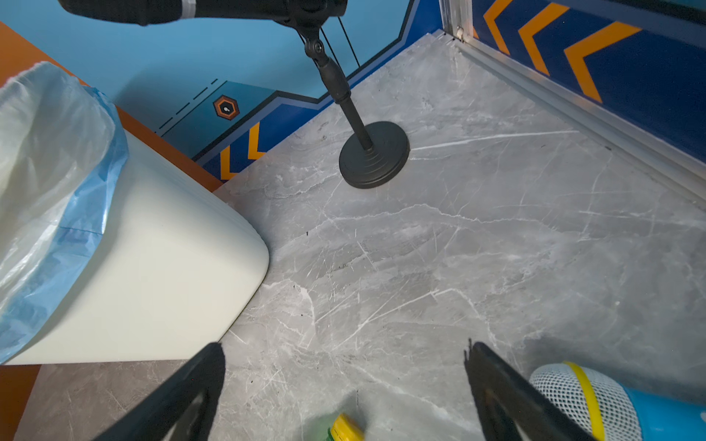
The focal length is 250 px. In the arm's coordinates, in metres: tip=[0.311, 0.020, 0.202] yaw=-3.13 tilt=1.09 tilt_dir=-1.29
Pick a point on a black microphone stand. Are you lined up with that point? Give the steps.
Black microphone stand: at (373, 157)
Going straight down, the gripper lands at: (433, 368)
Error right in the picture ≈ -0.034 m
Error up in the picture ≈ 0.255 m
Picture right, in the arm's axes = (cos(yaw), sin(yaw)) = (cos(-3.13), sin(-3.13)) = (-1.000, -0.012)
Picture up, in the arm's axes = (-sin(yaw), cos(yaw)) = (0.012, -1.000)
Move = error right × picture right + error up × picture up = -0.034 × (-1.000, -0.012) + 0.255 × (0.012, -1.000) = (0.037, -0.255) m
Goal = tip + move = (0.311, 0.020) + (0.037, -0.255) = (0.348, -0.235) m
Length of the move = √(0.037² + (-0.255)²) = 0.258 m
Lined up (within 0.02 m)? 0.258 ≥ 0.02, so no
